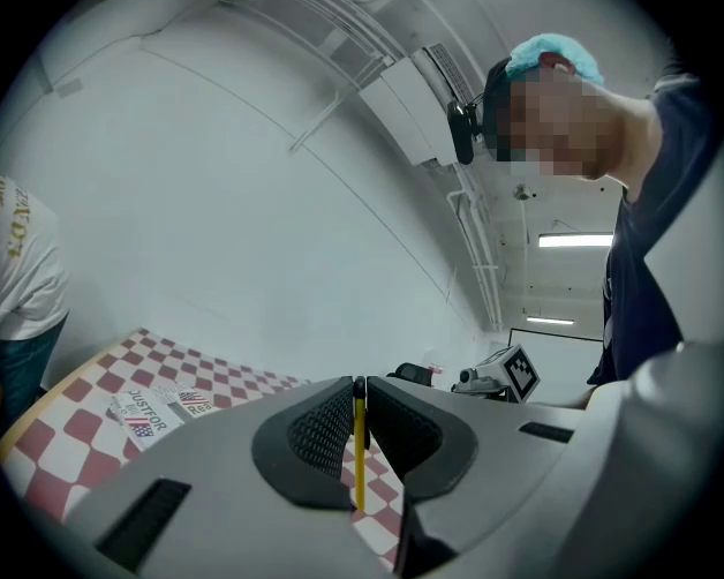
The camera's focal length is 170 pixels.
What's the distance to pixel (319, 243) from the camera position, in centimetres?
108.7cm.
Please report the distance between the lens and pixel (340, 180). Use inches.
45.7in.
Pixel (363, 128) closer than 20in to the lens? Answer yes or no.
No.
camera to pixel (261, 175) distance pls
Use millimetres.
798mm.
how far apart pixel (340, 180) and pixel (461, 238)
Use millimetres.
2634mm.
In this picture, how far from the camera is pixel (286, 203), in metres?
0.919m.
